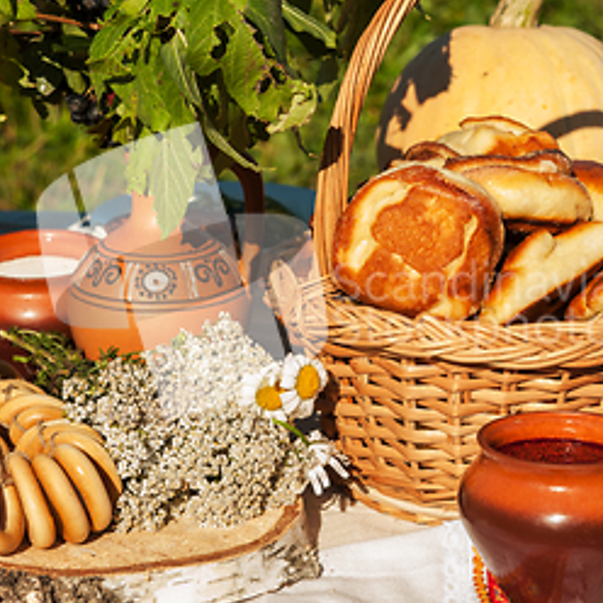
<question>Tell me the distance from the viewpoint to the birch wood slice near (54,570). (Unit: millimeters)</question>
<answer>976 mm</answer>
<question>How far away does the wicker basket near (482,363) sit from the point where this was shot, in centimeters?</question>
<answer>103.5 cm</answer>
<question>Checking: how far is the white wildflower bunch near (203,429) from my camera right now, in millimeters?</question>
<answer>1033 mm</answer>
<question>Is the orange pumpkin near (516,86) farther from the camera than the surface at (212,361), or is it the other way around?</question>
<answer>the orange pumpkin near (516,86)</answer>
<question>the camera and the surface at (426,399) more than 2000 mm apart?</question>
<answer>no</answer>
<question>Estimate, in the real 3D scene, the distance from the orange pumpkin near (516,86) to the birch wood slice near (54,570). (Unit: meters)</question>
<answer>0.641 m</answer>
